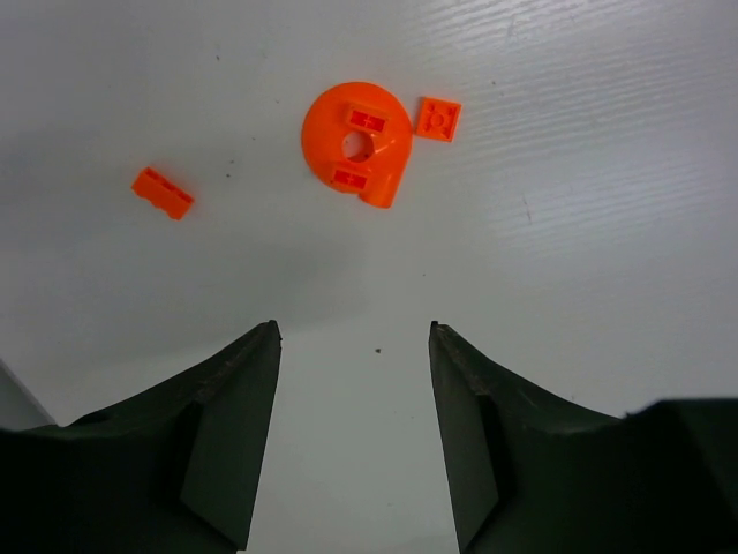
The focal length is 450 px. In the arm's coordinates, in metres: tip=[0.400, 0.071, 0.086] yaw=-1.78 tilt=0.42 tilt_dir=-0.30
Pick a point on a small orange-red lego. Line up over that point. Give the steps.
Small orange-red lego: at (152, 187)
Where the gripper would land: (352, 245)
Gap right in the image ≈ -0.085 m
Gap up in the image ≈ 0.032 m
Image right, in the arm's axes = (cos(yaw), sin(yaw)) = (cos(-1.78), sin(-1.78)) = (-0.208, -0.978)
Image up, in the arm's axes = (-sin(yaw), cos(yaw)) = (0.978, -0.208)
Move = gap right × image right + gap up × image up = -0.085 × (-0.208, -0.978) + 0.032 × (0.978, -0.208) = (0.049, 0.076) m
Target = tip + move = (0.400, 0.071) + (0.049, 0.076) = (0.449, 0.147) m
Length of the move = √(0.049² + 0.076²) = 0.090 m
Lined up before the move (within 0.02 m)? 0.090 ≥ 0.02, so no
